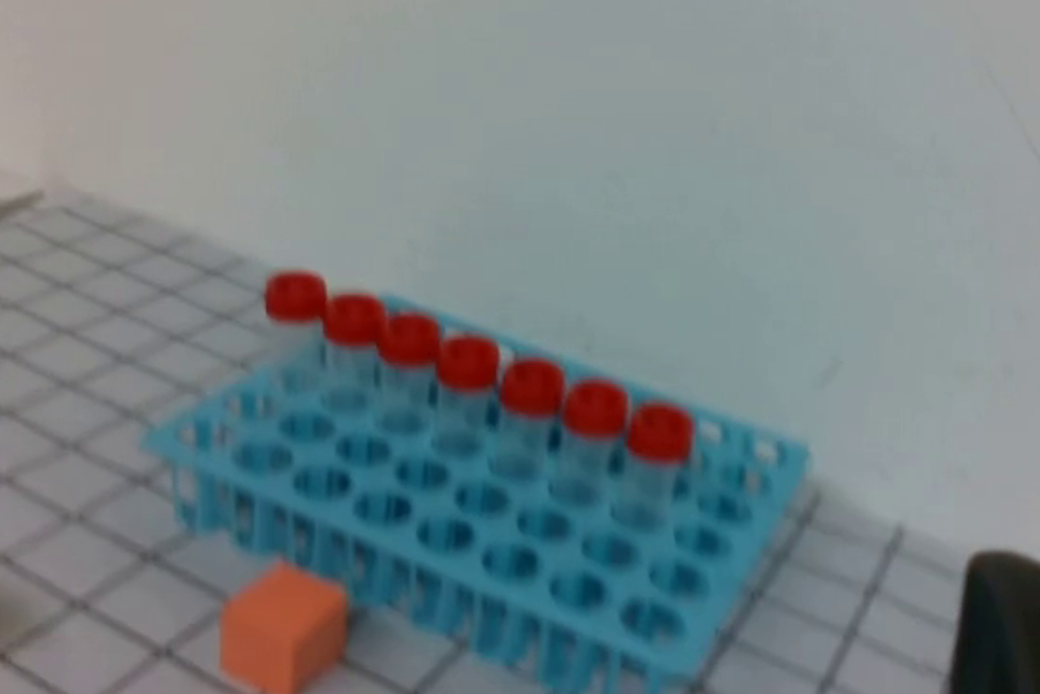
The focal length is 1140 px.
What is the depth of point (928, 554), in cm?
56.5
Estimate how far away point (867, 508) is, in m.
0.585
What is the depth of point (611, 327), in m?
0.614
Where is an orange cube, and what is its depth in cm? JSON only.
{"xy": [288, 622], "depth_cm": 42.0}
